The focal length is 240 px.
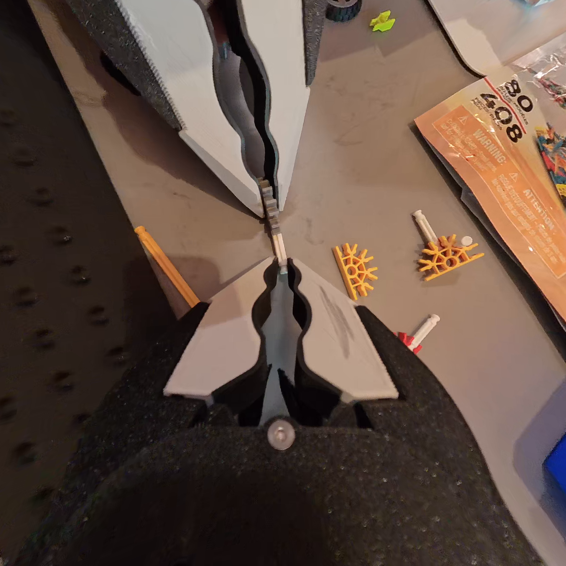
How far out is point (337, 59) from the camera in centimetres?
18.3

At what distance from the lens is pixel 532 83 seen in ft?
0.69

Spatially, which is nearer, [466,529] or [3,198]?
[466,529]

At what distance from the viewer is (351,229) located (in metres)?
0.17

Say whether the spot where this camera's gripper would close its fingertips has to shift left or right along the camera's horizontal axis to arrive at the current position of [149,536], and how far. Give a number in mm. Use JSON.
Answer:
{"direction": "left", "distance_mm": 22}

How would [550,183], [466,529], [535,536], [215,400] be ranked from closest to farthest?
[466,529] < [215,400] < [535,536] < [550,183]

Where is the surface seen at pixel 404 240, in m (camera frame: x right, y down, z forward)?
(0.090, -0.032, 0.175)

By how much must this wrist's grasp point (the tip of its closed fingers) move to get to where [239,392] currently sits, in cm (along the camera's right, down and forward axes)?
(-1.3, 4.6, -8.5)

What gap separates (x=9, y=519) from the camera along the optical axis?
0.10m

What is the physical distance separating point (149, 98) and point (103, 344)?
10.9cm

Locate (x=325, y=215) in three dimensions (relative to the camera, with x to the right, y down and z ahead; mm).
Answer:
(30, -47, 166)

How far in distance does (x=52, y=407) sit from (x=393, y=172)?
0.24m

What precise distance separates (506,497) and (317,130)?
11.40 inches

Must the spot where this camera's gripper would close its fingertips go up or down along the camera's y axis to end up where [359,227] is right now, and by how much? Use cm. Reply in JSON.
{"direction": "up", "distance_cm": 2.5}

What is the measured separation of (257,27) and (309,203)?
90 mm

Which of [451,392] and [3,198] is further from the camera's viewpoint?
[451,392]

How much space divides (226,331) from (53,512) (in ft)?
0.17

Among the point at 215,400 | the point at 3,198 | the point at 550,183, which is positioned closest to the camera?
the point at 215,400

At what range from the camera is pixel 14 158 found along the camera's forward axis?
116mm

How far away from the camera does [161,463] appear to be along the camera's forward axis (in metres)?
0.05

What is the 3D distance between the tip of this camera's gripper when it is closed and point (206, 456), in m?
0.12

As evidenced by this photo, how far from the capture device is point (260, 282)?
0.354 ft

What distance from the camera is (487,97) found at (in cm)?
19.3

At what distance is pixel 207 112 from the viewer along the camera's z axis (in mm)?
101

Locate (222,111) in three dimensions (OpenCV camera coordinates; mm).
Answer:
(-26, -74, 103)

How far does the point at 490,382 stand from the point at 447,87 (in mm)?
238

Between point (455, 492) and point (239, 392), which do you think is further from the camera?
point (239, 392)
